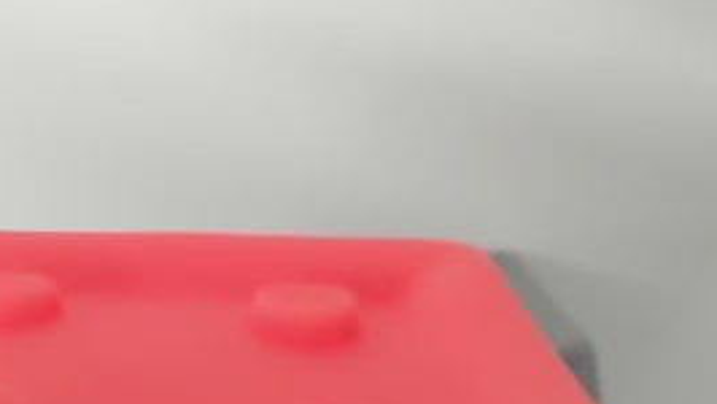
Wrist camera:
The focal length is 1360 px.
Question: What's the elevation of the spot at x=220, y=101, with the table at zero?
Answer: about 0 mm

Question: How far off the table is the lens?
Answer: about 257 mm

